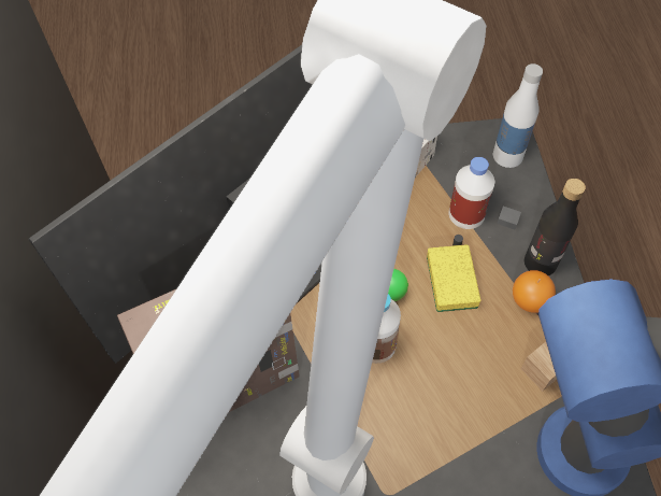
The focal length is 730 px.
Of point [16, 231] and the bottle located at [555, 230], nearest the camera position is point [16, 231].
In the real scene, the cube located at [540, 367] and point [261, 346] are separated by 81cm, point to point.
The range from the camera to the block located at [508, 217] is 132cm.
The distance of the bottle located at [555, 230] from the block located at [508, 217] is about 17cm.
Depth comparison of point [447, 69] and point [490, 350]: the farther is point [490, 350].
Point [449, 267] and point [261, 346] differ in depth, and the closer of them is point [261, 346].
